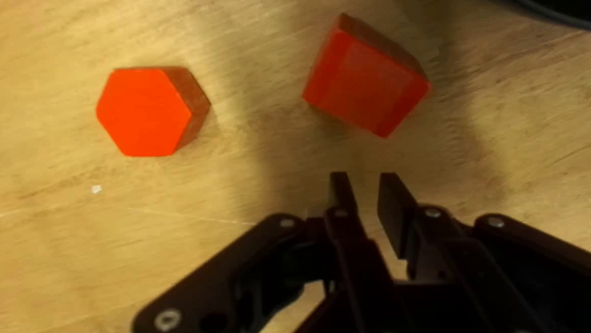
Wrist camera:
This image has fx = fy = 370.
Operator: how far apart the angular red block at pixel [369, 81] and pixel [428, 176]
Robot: About 6.6 centimetres
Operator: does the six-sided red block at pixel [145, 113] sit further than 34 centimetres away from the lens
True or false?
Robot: False
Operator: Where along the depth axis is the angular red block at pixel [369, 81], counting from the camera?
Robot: About 14.0 centimetres
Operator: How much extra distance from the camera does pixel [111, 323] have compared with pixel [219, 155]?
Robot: About 3.0 centimetres
